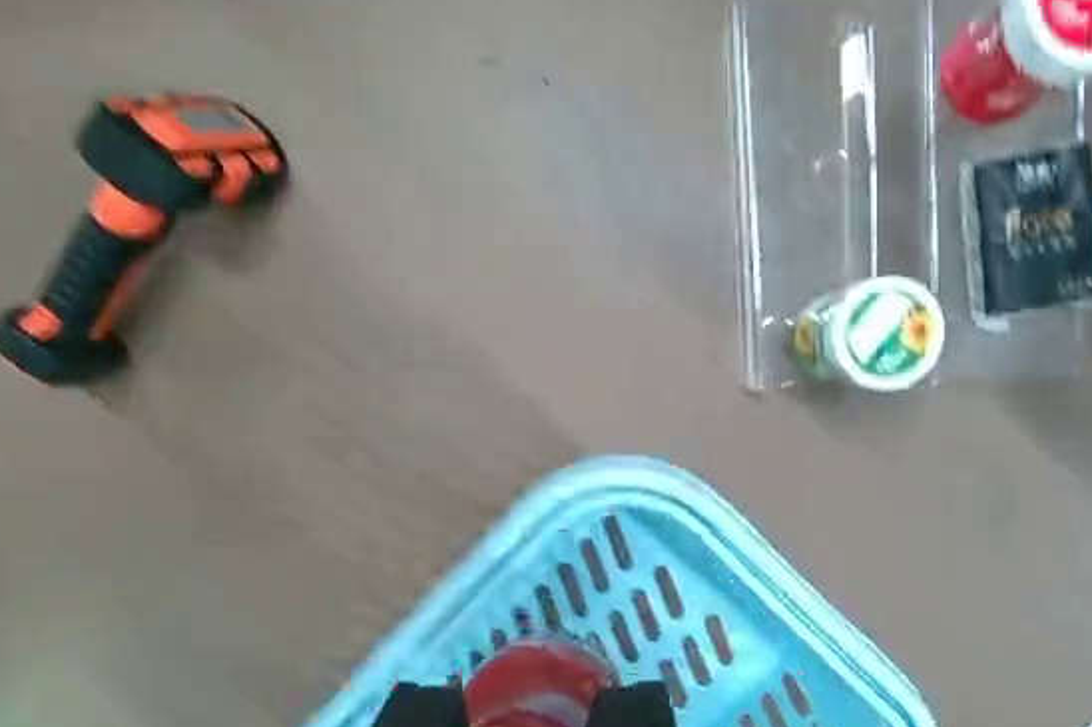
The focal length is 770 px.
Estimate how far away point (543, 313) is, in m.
0.493
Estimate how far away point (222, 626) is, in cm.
53.7
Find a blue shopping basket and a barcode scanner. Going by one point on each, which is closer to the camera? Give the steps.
Blue shopping basket: pixel (734, 636), depth ≈ 51.7 cm
Barcode scanner: pixel (128, 230), depth ≈ 42.8 cm
Comparison: 42.8 < 51.7
Closer to the camera: barcode scanner
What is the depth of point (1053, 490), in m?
0.495
